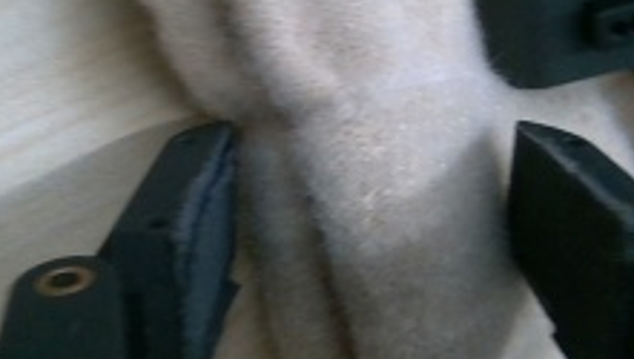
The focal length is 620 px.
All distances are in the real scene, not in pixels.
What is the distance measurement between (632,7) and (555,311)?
5.7 cm

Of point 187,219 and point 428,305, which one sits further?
point 428,305

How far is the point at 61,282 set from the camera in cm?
6.5

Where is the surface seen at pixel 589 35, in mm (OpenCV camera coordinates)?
(50, -26, 112)

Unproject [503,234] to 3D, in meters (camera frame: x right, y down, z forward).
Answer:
(0.030, 0.009, 0.102)

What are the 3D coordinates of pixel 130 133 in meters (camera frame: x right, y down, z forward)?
(-0.032, -0.008, 0.108)

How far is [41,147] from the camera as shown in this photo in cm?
10.0

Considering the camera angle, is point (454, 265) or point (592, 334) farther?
point (454, 265)

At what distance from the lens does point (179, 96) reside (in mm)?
115

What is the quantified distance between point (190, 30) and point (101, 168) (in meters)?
0.028

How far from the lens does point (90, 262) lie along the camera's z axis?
0.066 m

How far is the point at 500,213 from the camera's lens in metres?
0.104

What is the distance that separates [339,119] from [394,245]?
0.075 feet

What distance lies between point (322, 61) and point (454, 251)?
0.040 meters

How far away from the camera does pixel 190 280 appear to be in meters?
0.071

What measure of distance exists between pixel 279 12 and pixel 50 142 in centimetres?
4.3

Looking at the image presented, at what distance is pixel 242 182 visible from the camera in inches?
3.90

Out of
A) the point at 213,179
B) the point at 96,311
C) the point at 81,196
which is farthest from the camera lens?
the point at 81,196

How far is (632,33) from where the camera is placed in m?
0.111

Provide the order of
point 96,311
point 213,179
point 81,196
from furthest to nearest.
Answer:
point 81,196 → point 213,179 → point 96,311

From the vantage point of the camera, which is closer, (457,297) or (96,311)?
(96,311)

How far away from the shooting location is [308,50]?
0.103m

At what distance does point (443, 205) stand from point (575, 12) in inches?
1.69
